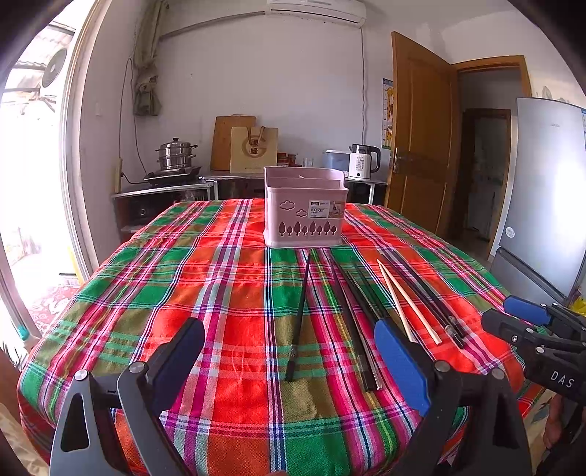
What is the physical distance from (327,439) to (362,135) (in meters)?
1.962

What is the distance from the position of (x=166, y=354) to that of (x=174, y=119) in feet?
6.240

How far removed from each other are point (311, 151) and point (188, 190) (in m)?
0.973

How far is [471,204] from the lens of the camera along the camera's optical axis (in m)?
2.621

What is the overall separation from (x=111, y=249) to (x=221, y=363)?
1.495 m

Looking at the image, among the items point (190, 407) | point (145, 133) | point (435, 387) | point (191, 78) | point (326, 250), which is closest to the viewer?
point (435, 387)

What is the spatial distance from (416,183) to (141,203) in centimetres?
198.1

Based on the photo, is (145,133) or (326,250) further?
(145,133)

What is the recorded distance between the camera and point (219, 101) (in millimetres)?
1366

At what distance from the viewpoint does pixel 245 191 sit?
158.6 cm

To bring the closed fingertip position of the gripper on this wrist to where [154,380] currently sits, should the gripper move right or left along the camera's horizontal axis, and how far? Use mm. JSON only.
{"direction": "left", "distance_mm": 46}

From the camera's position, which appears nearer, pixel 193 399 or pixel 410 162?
pixel 193 399

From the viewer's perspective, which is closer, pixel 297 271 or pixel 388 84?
pixel 297 271

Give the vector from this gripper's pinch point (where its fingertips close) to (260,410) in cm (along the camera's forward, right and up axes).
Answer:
(1.0, -2.2, -8.1)

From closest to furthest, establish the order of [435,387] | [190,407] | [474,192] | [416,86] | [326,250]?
[435,387], [190,407], [326,250], [416,86], [474,192]

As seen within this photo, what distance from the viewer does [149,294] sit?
0.259 meters

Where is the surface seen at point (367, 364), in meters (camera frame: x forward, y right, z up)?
(0.182, 0.071, -0.099)

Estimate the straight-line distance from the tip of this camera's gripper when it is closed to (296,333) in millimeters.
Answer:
101

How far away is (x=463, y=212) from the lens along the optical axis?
8.637 ft

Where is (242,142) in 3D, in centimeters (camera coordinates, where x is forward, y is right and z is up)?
(129.8, -31.0, 73.4)

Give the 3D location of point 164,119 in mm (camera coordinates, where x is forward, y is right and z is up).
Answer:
(1330, -994, 1086)

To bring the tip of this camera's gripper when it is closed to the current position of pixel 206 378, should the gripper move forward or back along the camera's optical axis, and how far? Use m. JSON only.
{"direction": "forward", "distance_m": 0.029}

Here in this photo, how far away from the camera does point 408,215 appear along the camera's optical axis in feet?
5.033

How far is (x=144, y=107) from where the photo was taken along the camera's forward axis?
1.164 m

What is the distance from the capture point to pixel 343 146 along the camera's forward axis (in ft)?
5.378

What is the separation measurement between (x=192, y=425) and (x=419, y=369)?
0.503 ft

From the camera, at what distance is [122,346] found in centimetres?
17.2
